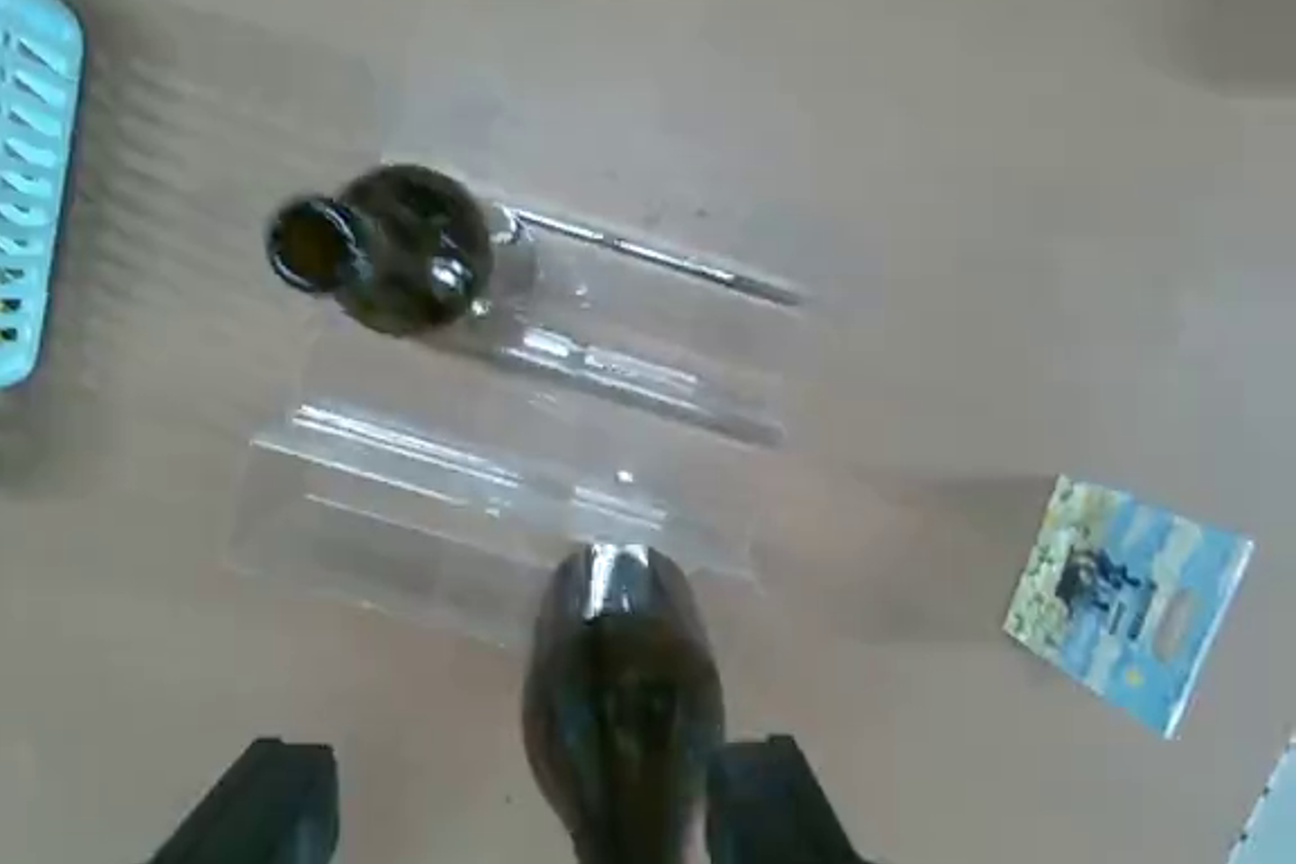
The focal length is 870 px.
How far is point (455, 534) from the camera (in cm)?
62.4
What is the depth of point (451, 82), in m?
0.564
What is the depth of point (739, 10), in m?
0.555
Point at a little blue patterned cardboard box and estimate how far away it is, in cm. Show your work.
Pixel: (1128, 583)
Opposite edges: (1083, 681), (1159, 506)
Span in the image = √((1159 − 1083)² + (681 − 506)²) = 191 px
True span ≈ 11.9 cm
Distance from the camera = focal length × true span / span in the image = 870 × 11.9 / 191 = 54.2 cm
